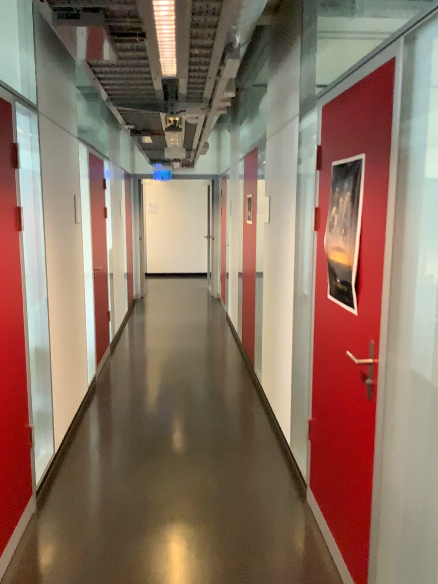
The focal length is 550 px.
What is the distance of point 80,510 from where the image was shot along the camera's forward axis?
2.92 metres

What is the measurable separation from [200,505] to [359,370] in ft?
4.53

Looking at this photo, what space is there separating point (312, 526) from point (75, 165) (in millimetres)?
2903

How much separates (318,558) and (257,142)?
135 inches

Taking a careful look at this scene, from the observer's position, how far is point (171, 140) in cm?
494

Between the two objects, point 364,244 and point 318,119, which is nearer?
point 364,244

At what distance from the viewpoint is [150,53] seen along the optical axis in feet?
8.02

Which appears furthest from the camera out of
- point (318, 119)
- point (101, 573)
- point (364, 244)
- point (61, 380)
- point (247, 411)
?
point (247, 411)

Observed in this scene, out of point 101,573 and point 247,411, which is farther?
point 247,411

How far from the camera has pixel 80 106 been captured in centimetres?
420

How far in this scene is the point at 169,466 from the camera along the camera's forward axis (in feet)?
11.3

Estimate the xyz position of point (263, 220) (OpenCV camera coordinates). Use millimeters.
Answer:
(363, -585, 4544)

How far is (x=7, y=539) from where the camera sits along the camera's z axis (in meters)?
2.51

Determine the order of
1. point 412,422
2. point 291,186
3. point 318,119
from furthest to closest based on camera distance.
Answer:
point 291,186
point 318,119
point 412,422

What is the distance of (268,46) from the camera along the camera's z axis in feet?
14.3

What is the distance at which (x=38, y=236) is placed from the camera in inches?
118

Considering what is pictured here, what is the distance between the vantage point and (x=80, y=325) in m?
4.27

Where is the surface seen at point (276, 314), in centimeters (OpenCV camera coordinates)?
(41, 16, 392)

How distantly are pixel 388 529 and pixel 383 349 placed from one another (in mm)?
627

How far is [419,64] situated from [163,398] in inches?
139

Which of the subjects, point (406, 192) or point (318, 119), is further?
point (318, 119)

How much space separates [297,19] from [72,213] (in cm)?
196

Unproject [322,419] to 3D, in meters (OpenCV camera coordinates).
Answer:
(0.51, 0.62, 2.68)
